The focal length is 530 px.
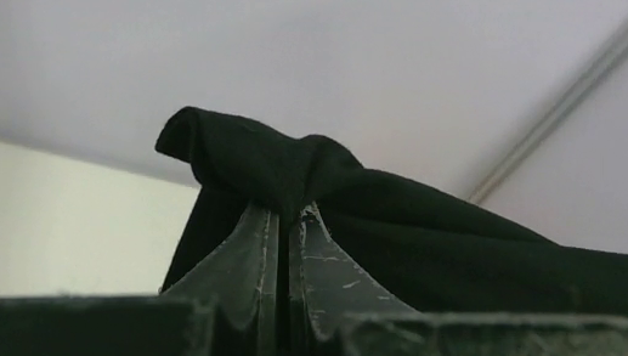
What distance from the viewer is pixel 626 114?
0.963 m

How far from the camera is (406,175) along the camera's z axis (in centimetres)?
109.2

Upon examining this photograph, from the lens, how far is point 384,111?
3.126 feet

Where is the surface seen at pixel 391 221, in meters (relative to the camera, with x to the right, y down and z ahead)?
(0.027, 0.015, 0.192)

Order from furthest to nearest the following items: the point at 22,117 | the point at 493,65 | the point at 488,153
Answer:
the point at 488,153
the point at 493,65
the point at 22,117

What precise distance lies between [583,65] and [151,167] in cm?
82.3

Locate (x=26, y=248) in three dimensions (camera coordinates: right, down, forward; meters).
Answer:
(-0.370, 0.091, 0.658)

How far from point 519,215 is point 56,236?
2.833ft

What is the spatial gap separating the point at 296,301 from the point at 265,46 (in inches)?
29.45

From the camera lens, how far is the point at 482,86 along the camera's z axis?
97.9 cm

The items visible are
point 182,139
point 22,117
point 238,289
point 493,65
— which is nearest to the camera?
point 238,289

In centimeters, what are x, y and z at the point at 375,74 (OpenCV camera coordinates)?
(10.4, -17.6, 89.0)

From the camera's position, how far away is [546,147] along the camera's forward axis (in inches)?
42.65

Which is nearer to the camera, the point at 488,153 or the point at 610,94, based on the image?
the point at 610,94

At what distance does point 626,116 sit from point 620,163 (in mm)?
87

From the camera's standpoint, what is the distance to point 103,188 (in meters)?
0.806

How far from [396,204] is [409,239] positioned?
1.6 cm

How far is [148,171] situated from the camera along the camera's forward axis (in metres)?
0.880

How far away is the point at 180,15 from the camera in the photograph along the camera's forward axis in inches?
28.13

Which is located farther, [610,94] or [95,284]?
[610,94]

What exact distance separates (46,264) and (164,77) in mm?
309

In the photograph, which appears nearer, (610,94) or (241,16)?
(241,16)

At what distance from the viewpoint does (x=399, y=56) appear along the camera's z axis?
87.7 centimetres
